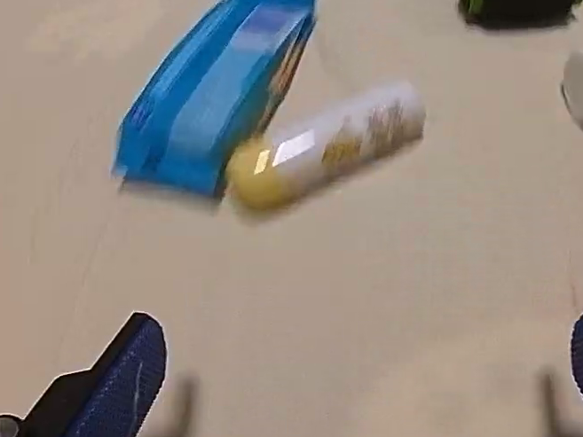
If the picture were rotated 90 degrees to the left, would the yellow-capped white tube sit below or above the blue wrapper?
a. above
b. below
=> a.
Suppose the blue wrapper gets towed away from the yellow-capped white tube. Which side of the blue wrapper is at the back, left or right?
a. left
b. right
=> b.
